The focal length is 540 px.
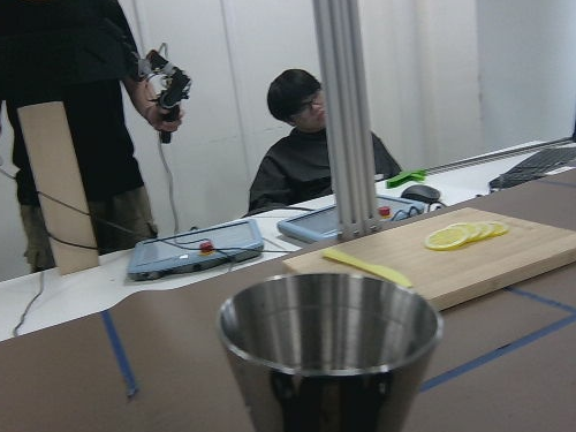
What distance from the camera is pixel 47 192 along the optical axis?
3.712ft

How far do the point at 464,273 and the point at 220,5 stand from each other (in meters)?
1.819

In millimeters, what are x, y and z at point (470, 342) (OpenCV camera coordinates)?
(180, 125, 531)

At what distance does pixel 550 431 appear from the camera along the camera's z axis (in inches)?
15.56

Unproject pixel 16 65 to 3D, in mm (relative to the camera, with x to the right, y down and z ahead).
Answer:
(-578, -322, 1132)

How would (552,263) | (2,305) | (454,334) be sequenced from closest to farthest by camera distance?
(454,334)
(552,263)
(2,305)

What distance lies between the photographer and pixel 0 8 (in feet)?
3.904

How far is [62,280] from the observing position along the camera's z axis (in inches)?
47.49

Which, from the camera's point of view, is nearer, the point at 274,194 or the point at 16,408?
the point at 16,408

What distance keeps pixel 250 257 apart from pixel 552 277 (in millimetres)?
637

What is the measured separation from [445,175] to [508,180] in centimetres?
29.1

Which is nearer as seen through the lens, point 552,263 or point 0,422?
point 0,422

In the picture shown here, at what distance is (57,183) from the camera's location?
1.135 m

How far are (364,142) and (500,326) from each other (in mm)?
364

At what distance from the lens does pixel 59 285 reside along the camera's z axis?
1183mm

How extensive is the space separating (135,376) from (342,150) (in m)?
0.447

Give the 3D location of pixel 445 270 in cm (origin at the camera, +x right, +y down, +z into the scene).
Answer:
(19.7, 6.8, 67.2)

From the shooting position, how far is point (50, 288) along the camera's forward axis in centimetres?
116.6

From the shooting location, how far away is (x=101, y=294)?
1.077 meters

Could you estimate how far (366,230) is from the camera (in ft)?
2.827

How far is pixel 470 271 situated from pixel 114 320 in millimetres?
456

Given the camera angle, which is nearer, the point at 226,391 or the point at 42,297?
the point at 226,391

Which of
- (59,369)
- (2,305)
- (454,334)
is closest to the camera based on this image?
(454,334)
